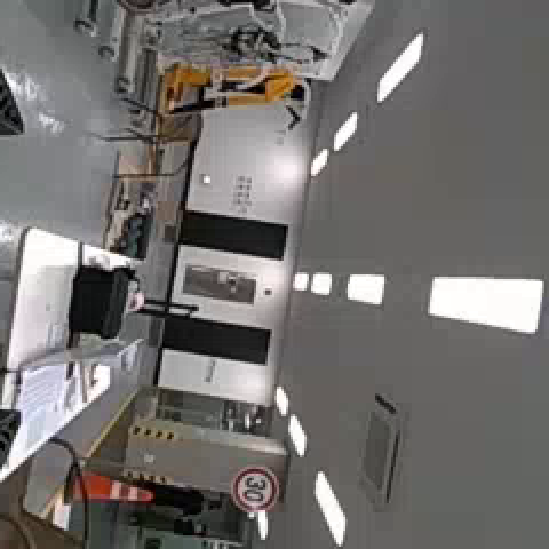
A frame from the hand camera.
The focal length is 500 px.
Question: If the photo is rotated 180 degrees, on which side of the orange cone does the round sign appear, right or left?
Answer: left

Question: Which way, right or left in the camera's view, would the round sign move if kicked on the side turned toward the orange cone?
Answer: right

